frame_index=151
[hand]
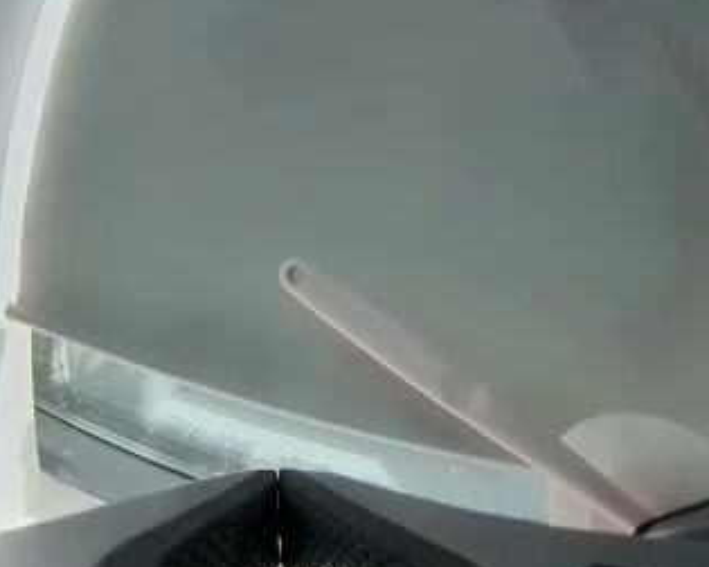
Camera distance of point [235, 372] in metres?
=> 0.243 m
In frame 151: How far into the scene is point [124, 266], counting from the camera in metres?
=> 0.239 m
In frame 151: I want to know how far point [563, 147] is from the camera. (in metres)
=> 0.228 m
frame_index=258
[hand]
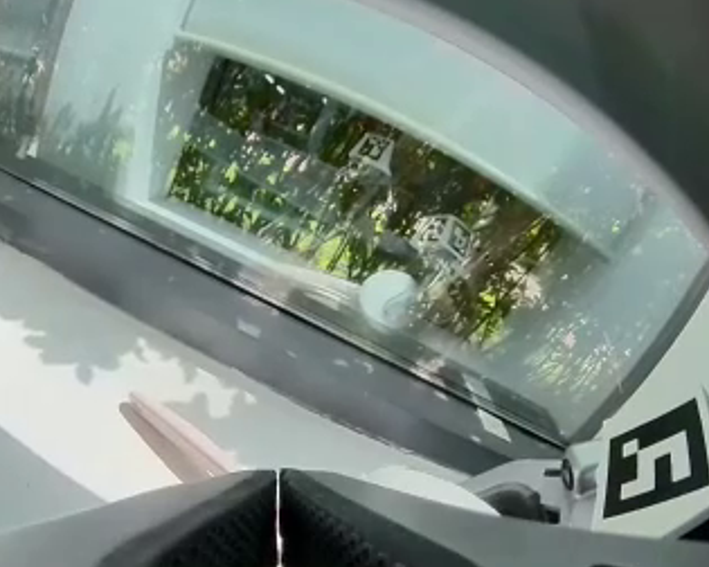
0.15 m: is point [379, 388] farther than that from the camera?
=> Yep
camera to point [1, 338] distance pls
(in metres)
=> 0.190 m
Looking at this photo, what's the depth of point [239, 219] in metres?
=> 0.544 m
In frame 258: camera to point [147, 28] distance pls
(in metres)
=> 0.406 m
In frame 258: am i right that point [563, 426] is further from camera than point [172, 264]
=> Yep
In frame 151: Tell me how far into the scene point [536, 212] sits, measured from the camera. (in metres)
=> 0.234 m
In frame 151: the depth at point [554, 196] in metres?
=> 0.232 m
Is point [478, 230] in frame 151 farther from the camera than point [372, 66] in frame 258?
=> Nope
